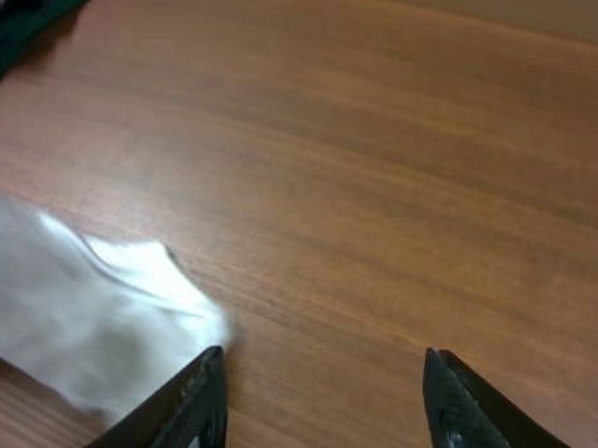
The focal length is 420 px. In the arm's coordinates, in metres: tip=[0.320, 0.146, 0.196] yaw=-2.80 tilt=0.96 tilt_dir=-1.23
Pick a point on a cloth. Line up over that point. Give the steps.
Cloth: at (81, 304)
Spot straight below the gripper: (335, 427)
Error right in the picture ~ -0.194 m
Error up in the picture ~ 0.082 m
Picture right, in the arm's axes = (cos(yaw), sin(yaw)) = (cos(-2.80), sin(-2.80)) = (-0.942, -0.335)
Picture up, in the arm's axes = (-sin(yaw), cos(yaw)) = (0.335, -0.942)
Move = error right * picture right + error up * picture up = -0.194 * (-0.942, -0.335) + 0.082 * (0.335, -0.942) = (0.210, -0.012) m
Goal = tip + move = (0.320, 0.146) + (0.210, -0.012) = (0.530, 0.134) m
Length of the move = sqrt(0.210**2 + (-0.012)**2) = 0.210 m
Already lined up (within 0.02 m)? 0.210 >= 0.02, so no
